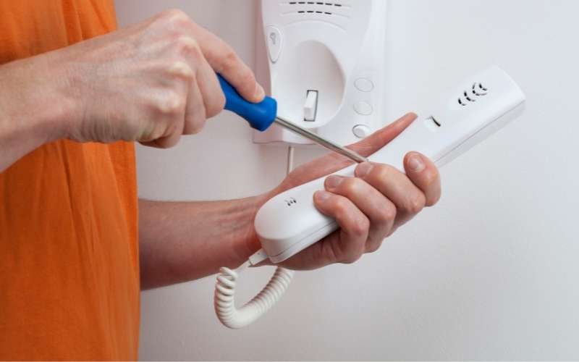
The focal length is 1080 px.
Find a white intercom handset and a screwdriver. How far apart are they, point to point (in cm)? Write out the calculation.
White intercom handset: at (421, 136), depth ~ 76.1 cm
Screwdriver: at (271, 117), depth ~ 70.4 cm
Difference across the image ~ 10.5 cm
Depth difference = 76.1 - 70.4 = 5.7 cm
Distance = sqrt(difference across the image**2 + depth difference**2) = sqrt(10.5**2 + 5.7**2) = 11.9 cm
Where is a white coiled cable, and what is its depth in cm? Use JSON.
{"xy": [261, 297], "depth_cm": 84.9}
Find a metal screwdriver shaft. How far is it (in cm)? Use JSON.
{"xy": [320, 140], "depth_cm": 74.8}
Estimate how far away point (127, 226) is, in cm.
80.2
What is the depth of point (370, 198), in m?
0.728
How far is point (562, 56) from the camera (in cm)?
82.7
